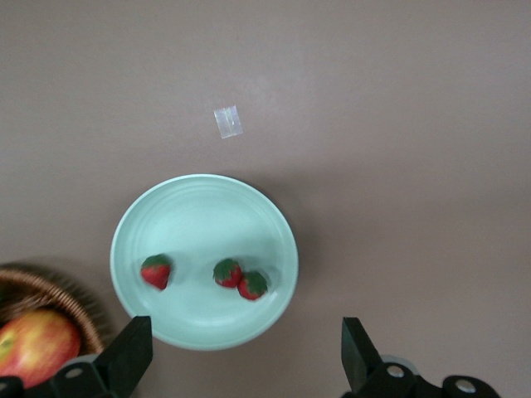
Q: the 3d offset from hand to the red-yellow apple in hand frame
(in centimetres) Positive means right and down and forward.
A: -20.9, 8.8, 13.2
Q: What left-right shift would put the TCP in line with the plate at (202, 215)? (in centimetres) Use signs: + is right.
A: -6.2
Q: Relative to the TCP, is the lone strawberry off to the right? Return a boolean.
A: False
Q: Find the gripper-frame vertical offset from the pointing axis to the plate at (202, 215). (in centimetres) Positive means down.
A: -3.2
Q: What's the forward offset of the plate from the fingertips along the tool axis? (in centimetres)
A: 19.4
